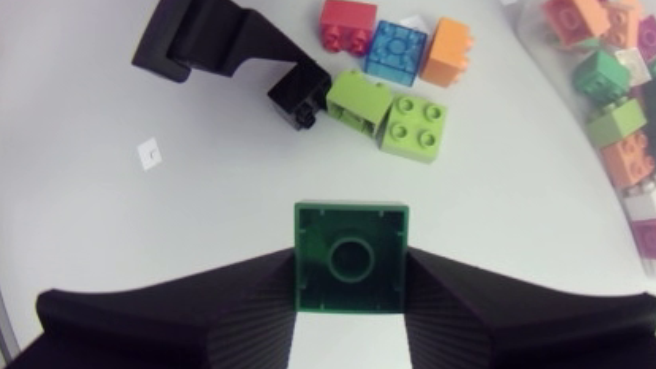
[request] please estimate depth for the point at x=463, y=40
a: 16 inches
b: 3 inches
c: 7 inches
d: 36 inches
[reply] c
[request] Estimate the distance between the camera and the point at x=479, y=48.
a: 12 inches
b: 17 inches
c: 9 inches
[reply] c
[request] What is the depth value of the point at x=346, y=30?
a: 8 inches
b: 5 inches
[reply] a
[request] How far from the camera would you say the point at x=100, y=184 is?
a: 4 inches
b: 13 inches
c: 9 inches
d: 6 inches
[reply] c
[request] So how far away from us is the point at x=255, y=225 in this picture?
a: 5 inches
b: 8 inches
c: 14 inches
[reply] b
[request] Measure how far the point at x=255, y=225 and the point at x=552, y=274 are from each other.
a: 16 inches
b: 7 inches
c: 3 inches
[reply] b
